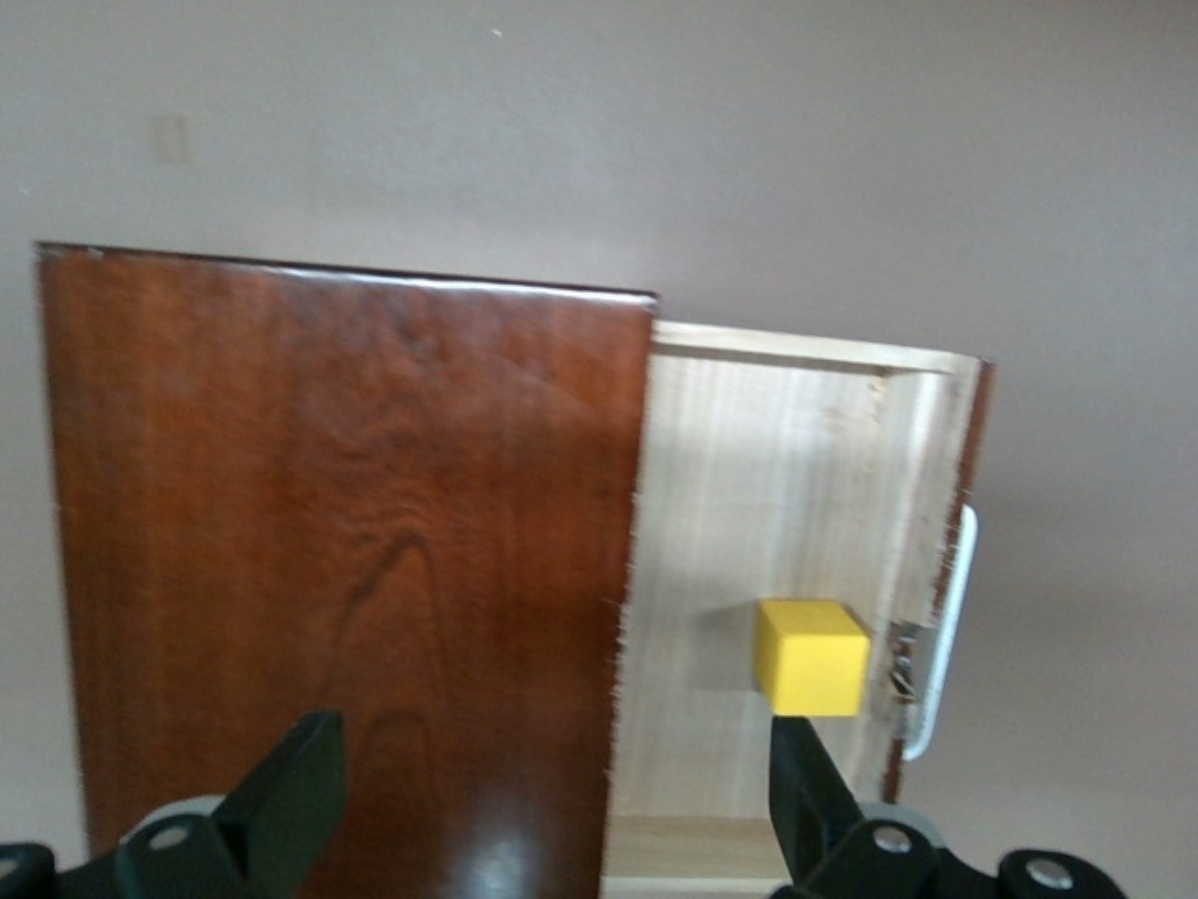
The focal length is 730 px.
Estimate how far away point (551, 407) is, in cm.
31.2
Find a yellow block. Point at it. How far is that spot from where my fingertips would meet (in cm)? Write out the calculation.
Where the fingertips would meet: at (559, 732), depth ≈ 16.4 cm
Yellow block: at (813, 650), depth ≈ 39.7 cm
Ahead = object depth - fingertip depth = 39.7 - 16.4 = 23.3 cm
Right of the fingertips ≈ 12.5 cm
Down from the fingertips ≈ 4.4 cm
Total distance = √(ahead² + right² + down²) = √(23.3² + 12.5² + 4.4²) = 26.8 cm
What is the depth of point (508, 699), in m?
0.342
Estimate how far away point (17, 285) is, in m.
0.498
